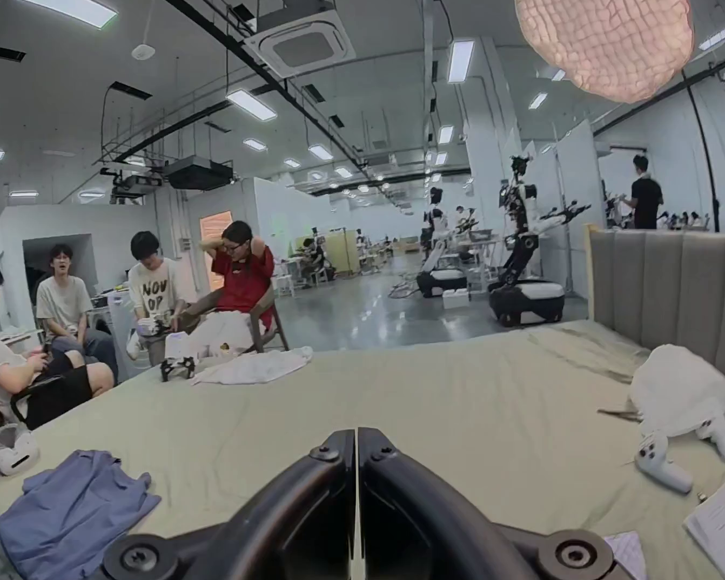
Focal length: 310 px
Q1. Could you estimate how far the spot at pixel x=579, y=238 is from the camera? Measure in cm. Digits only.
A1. 270.0

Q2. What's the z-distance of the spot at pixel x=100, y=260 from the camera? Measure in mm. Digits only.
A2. 5359

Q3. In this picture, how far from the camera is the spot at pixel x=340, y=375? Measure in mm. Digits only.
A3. 948

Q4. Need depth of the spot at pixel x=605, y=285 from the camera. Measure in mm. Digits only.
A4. 868

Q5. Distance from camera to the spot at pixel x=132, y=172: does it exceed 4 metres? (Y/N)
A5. Y

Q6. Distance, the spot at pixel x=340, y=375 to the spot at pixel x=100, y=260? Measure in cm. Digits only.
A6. 747.3

